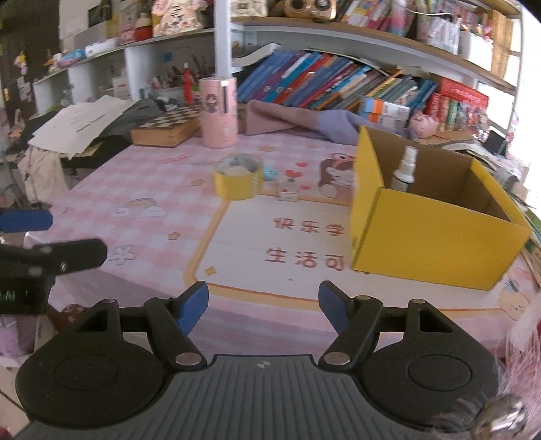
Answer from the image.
The breadth of the yellow tape roll is about 7.6cm.
Measured from the camera, the yellow cardboard box is 21.6cm away.
